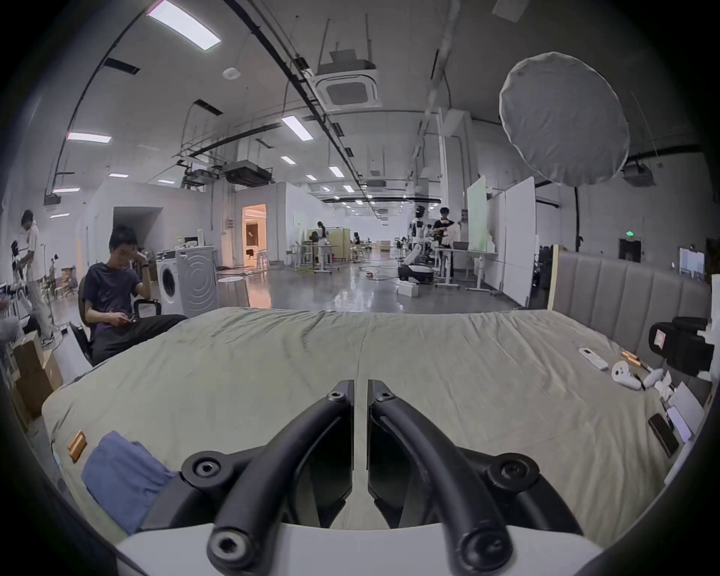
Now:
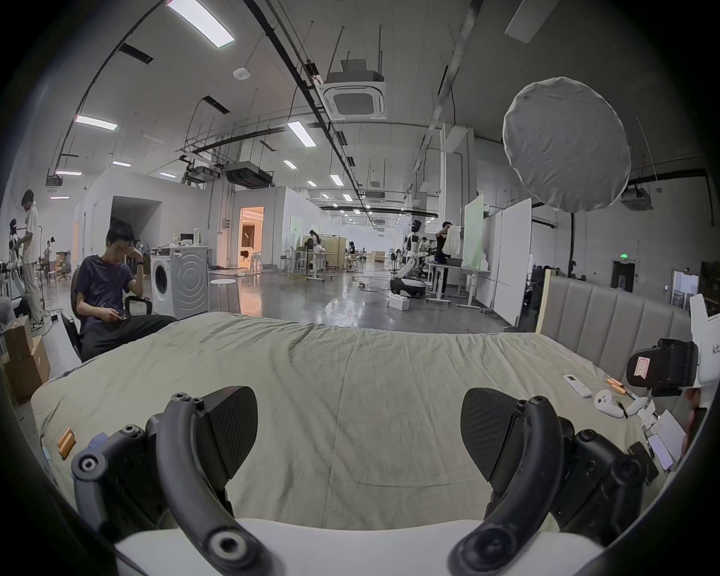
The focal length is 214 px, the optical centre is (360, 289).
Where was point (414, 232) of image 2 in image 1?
[418, 218]
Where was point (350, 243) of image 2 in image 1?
[354, 234]
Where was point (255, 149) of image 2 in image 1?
[251, 147]
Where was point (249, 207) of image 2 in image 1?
[251, 206]
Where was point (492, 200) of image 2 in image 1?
[494, 182]
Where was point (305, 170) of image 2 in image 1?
[304, 165]
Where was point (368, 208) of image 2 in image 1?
[370, 198]
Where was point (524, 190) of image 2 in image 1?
[525, 168]
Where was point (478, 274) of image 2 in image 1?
[485, 256]
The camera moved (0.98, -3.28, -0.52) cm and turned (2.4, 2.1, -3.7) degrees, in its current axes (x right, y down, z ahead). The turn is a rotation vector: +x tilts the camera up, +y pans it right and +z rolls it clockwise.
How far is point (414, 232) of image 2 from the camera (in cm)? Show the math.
Same point in image 1: (418, 218)
Lens distortion: small
With the camera's turn undone = (418, 218) rotated by (-2.4, -2.1, 3.7) degrees = (413, 232)
Disparity in x = 413 - 414 = -1 px, too small to triangulate
Estimated depth ≈ 416.0 cm
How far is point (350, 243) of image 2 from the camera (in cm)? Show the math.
Same point in image 1: (354, 234)
Lens distortion: small
With the camera's turn undone = (354, 234) rotated by (-2.4, -2.1, 3.7) degrees = (349, 243)
Disparity in x = 349 - 350 = -1 px, too small to triangulate
Estimated depth ≈ 707.4 cm
